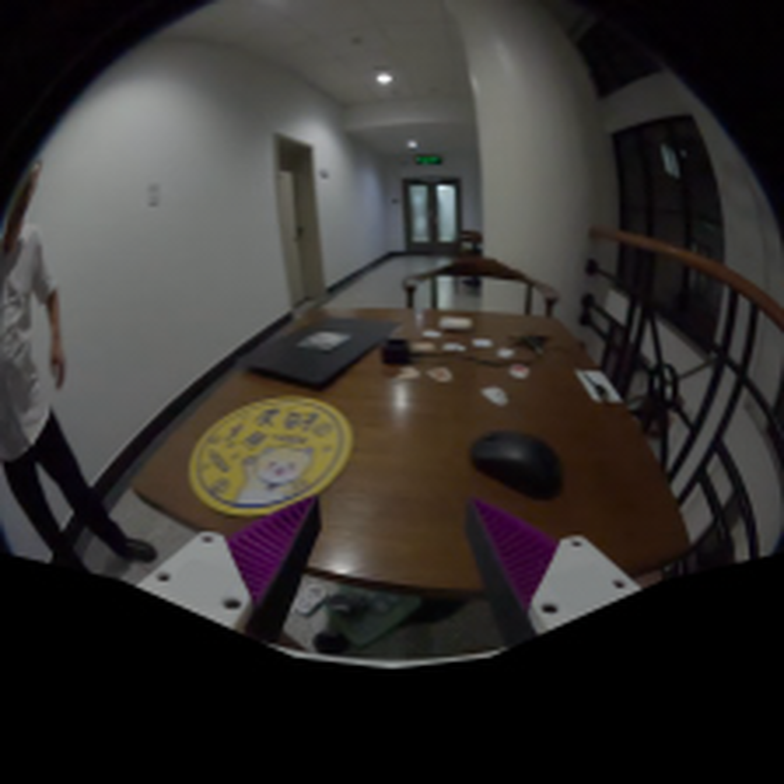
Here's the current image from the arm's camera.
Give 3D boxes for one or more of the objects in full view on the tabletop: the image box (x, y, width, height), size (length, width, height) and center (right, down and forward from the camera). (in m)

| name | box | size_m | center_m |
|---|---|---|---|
| black computer mouse | [472, 430, 92, 70] | [0.103, 0.043, 0.039] | [0.132, 0.077, 0.295] |

